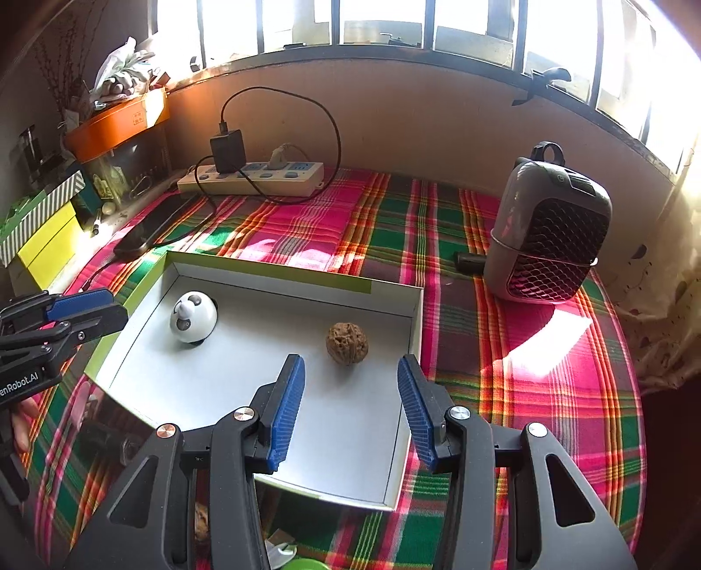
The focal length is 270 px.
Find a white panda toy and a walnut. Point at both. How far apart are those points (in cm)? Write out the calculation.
White panda toy: pixel (193, 317), depth ~ 18.9 cm
Walnut: pixel (346, 341), depth ~ 17.3 cm
Difference across the image ~ 12.3 cm
Depth difference = 18.9 - 17.3 = 1.6 cm
Total distance = sqrt(difference across the image**2 + depth difference**2) = sqrt(12.3**2 + 1.6**2) = 12.4 cm
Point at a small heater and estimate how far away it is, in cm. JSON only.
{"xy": [553, 216], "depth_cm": 15.4}
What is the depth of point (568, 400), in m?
0.156
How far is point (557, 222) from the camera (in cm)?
15.5
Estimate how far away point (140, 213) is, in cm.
36.4
